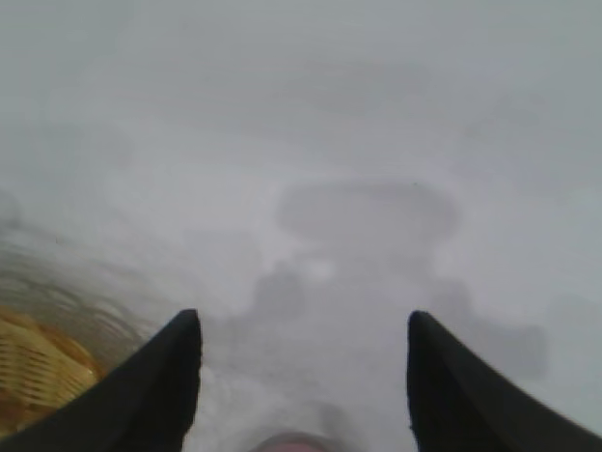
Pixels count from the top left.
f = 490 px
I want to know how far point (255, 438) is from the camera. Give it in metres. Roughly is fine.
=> approx. 0.25 metres
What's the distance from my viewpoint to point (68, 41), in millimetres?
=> approx. 293 millimetres
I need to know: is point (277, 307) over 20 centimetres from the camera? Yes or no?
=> yes
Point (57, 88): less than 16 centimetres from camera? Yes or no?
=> no
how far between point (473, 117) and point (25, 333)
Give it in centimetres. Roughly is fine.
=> approx. 24 centimetres
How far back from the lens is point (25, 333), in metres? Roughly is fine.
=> approx. 0.24 metres
